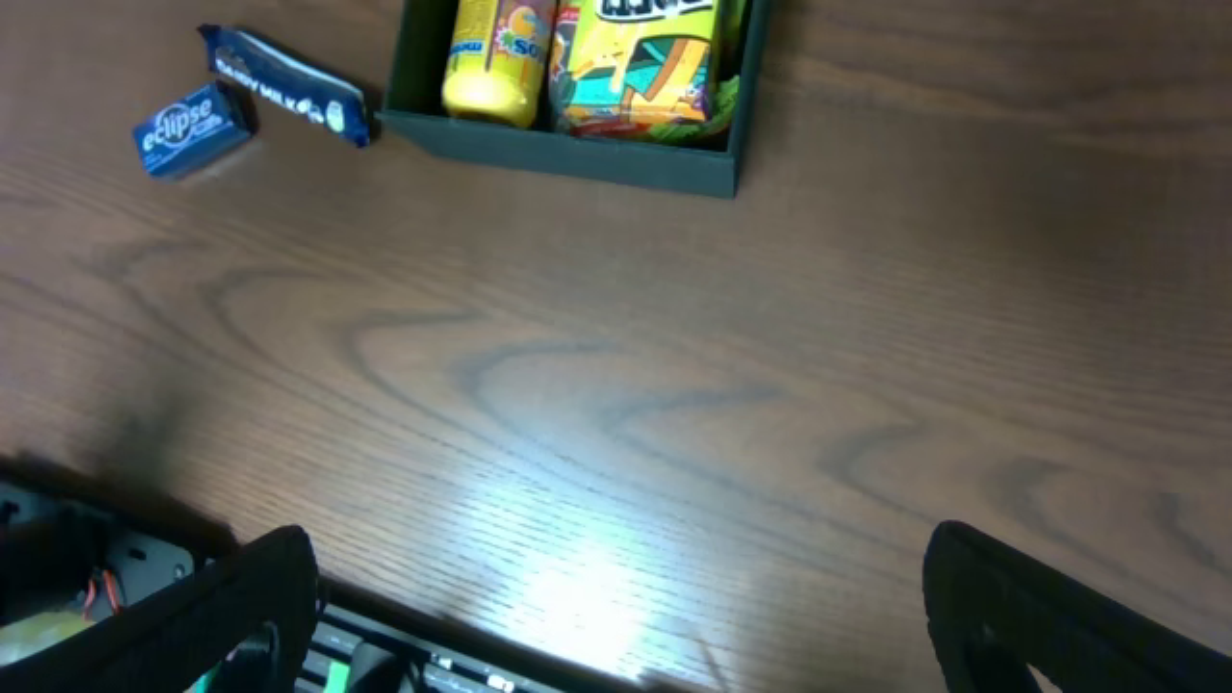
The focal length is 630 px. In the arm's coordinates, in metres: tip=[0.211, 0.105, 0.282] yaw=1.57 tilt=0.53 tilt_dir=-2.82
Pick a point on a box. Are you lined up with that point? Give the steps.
Box: pixel (686, 170)
Where the gripper would land: (699, 433)
Offset right in the image ≈ -0.004 m
Offset up in the image ≈ 0.149 m
Image right, in the arm's axes = (cos(yaw), sin(yaw)) = (cos(1.57), sin(1.57)) = (0.001, 1.000)
Image up, in the arm's axes = (-sin(yaw), cos(yaw)) = (-1.000, 0.001)
Move = offset right × image right + offset up × image up = -0.004 × (0.001, 1.000) + 0.149 × (-1.000, 0.001) = (-0.149, -0.004) m
New position = tip + move = (0.211, 0.105) + (-0.149, -0.004) = (0.062, 0.101) m
Distance to move = √((-0.149)² + (-0.004)²) = 0.149 m
Lined up (within 0.02 m)? 0.149 ≥ 0.02, so no
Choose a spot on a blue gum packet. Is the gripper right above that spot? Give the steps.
Blue gum packet: pixel (310, 93)
Where the gripper would land: (699, 433)
Offset right in the image ≈ -0.251 m
Offset up in the image ≈ 0.221 m
Image right, in the arm's axes = (cos(yaw), sin(yaw)) = (cos(1.57), sin(1.57)) = (0.001, 1.000)
Image up, in the arm's axes = (-sin(yaw), cos(yaw)) = (-1.000, 0.001)
Move = offset right × image right + offset up × image up = -0.251 × (0.001, 1.000) + 0.221 × (-1.000, 0.001) = (-0.221, -0.251) m
New position = tip + move = (0.211, 0.105) + (-0.221, -0.251) = (-0.010, -0.146) m
Distance to move = √((-0.221)² + (-0.251)²) = 0.334 m
Lined up (within 0.02 m)? 0.334 ≥ 0.02, so no
